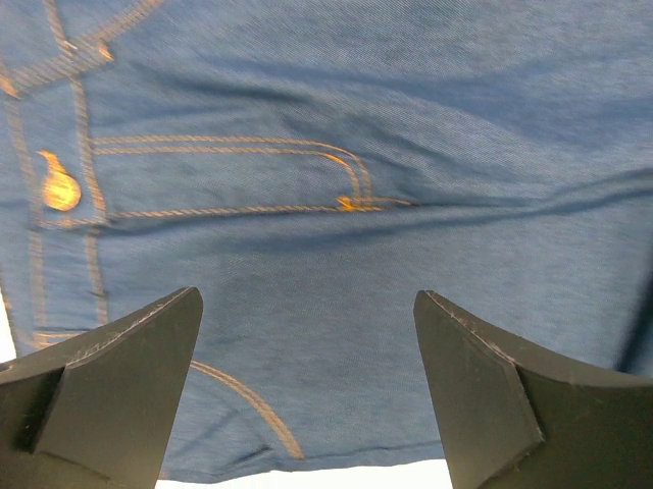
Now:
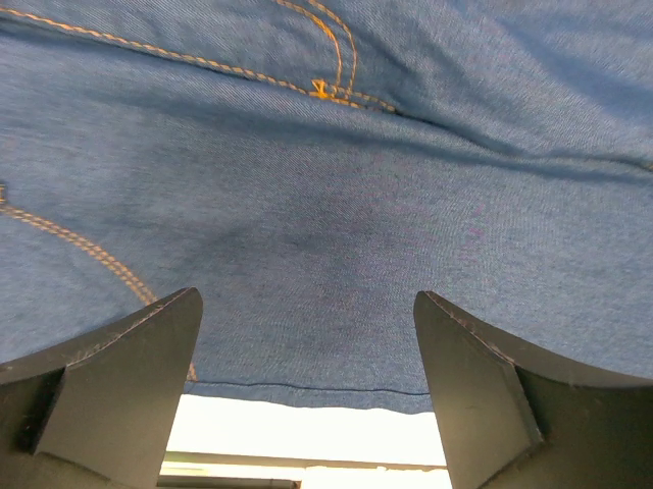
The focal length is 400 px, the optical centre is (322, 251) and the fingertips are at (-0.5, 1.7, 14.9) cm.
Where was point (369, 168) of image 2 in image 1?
[401, 249]
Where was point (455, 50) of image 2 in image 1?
[438, 144]
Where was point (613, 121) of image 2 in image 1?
[597, 150]
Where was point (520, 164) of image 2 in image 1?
[534, 210]
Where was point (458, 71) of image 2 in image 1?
[447, 158]
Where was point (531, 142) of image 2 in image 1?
[534, 190]
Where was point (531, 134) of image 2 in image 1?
[531, 184]
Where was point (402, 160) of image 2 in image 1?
[427, 235]
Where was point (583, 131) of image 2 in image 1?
[575, 167]
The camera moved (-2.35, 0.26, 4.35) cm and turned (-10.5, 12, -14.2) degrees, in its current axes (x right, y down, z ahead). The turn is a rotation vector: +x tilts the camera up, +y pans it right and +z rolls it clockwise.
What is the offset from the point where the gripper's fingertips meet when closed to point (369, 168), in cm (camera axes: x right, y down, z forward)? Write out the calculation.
Same point in image 1: (401, 249)
Lens distortion: small
Without the rotation = (401, 249) rotated by (10.5, -12, 14.2) degrees = (325, 185)
Disparity in x = 325 - 369 = -44 px
Pixels from centre = 325 - 322 = 3 px
Depth = (focal length * move right - pixels from centre * move ahead) / disparity = (400 * (-2.35) - 3 * 4.35) / (-44) = (-940 - 13.05) / (-44) = -953.05 / (-44) = 21.7 cm
Right of the camera = (x - centre x) * depth / focal length = (369 - 322) * 21.7 / 400 = 2.5 cm
Down from the camera = (y - centre y) * depth / focal length = (168 - 251) * 21.7 / 400 = -4.5 cm
Offset = (right, down, depth) - fingertips = (2.5, -4.5, 21.7) - (-0.5, 1.7, 14.9) = (3.0, -6.2, 6.8) cm
If I closed now, would that point be between the fingertips? no
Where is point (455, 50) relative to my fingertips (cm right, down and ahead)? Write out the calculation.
Same point in image 1: (438, 144)
Lens distortion: small
Without the rotation = (438, 144) rotated by (10.5, -12, 14.2) degrees = (388, 91)
Disparity in x = 388 - 455 = -67 px
Pixels from centre = 388 - 322 = 66 px
Depth = (focal length * move right - pixels from centre * move ahead) / disparity = (400 * (-2.35) - 66 * 4.35) / (-67) = (-940 - 287.1) / (-67) = -1227.1 / (-67) = 18.3 cm
Right of the camera ≈ 6.2 cm
Down from the camera ≈ -9.3 cm
Offset = (right, down, depth) - fingertips = (6.2, -9.3, 18.3) - (-0.5, 1.7, 14.9) = (6.7, -11.0, 3.4) cm
If I closed now, would that point be between the fingertips? no
